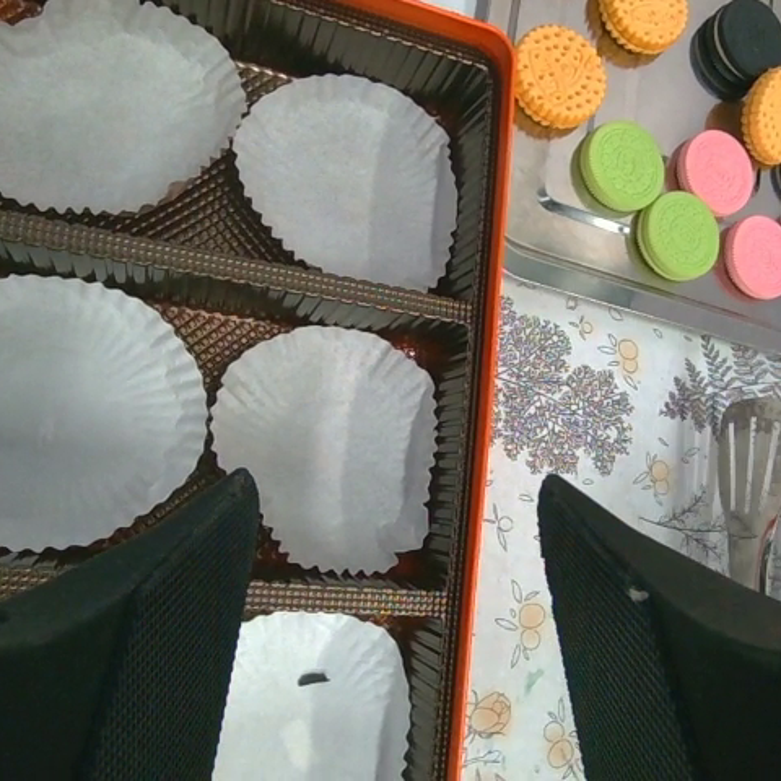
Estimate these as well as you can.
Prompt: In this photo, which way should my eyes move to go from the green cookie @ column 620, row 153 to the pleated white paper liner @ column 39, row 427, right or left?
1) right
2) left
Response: 2

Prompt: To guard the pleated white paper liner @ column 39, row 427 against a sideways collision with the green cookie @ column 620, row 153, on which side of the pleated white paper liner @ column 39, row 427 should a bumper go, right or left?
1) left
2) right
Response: 2

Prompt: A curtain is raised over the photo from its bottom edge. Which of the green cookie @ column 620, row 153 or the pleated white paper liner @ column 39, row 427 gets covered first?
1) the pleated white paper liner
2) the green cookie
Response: 1

